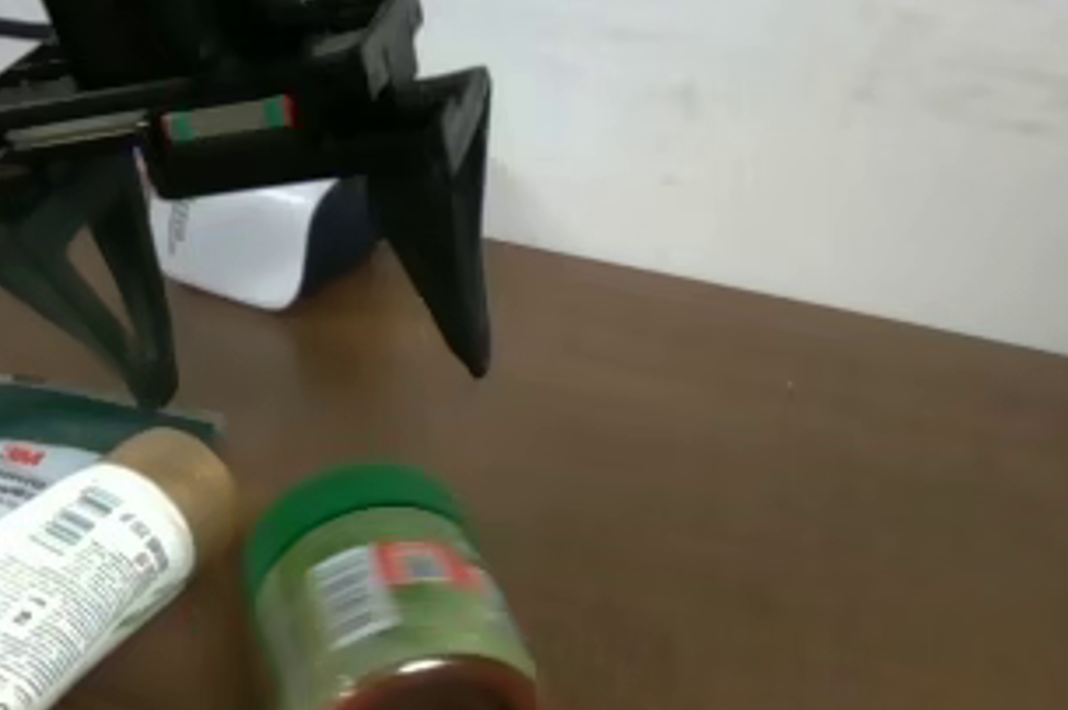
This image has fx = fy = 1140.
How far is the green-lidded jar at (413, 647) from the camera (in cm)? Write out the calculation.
True size: about 6.0 cm
Endpoints: (269, 670), (515, 632)
Size in pixels = sqrt((515 - 269)^2 + (670 - 632)^2) = 249 px
Depth = focal length * true size / size in pixels = 1140 * 6.0 / 249 = 27.5 cm
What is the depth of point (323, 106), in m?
0.245
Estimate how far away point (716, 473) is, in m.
0.459
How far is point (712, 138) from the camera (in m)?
0.599
